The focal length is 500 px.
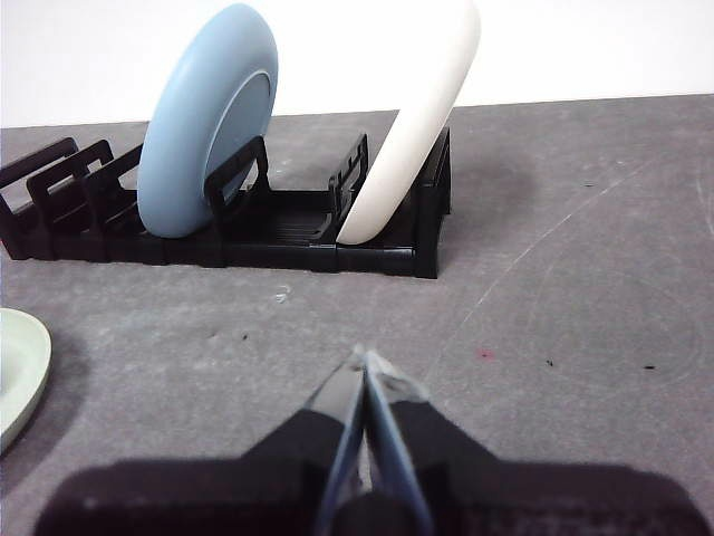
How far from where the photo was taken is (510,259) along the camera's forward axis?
390 millimetres

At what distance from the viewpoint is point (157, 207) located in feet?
1.194

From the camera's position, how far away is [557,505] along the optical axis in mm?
53

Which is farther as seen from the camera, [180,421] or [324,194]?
[324,194]

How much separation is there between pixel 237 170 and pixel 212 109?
0.092 m

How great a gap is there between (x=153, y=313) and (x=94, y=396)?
0.269ft

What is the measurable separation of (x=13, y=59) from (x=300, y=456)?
3.335 ft

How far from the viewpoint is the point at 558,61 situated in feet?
2.255

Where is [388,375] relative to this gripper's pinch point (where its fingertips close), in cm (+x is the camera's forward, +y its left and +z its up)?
(-2.0, -0.5, 0.1)

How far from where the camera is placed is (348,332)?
1.106ft

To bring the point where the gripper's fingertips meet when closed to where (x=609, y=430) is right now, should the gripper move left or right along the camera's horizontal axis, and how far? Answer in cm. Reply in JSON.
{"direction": "right", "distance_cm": 12.2}

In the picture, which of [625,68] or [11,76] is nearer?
[625,68]

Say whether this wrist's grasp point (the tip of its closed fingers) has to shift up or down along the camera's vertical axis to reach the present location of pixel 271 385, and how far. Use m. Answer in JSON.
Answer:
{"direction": "down", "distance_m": 0.046}

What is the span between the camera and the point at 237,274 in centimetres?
41.2

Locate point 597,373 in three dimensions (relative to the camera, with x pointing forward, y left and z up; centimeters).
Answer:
(28.4, -13.0, -6.0)

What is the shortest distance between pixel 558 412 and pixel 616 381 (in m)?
0.041

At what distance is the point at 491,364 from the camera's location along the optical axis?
0.298m

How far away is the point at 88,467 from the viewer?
26.6cm

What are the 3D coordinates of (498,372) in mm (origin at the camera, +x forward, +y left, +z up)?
(293, -77, -62)

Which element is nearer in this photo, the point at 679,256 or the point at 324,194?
the point at 679,256

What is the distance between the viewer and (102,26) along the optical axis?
779 mm

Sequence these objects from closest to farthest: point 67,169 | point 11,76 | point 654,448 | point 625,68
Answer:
1. point 654,448
2. point 67,169
3. point 625,68
4. point 11,76

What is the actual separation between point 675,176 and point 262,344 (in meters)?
0.411

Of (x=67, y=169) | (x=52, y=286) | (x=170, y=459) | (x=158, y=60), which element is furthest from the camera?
(x=158, y=60)

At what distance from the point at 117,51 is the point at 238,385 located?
0.712m

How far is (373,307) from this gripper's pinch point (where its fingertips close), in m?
0.224

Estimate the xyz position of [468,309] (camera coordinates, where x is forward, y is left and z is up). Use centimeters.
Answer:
(34.4, -7.0, -3.0)
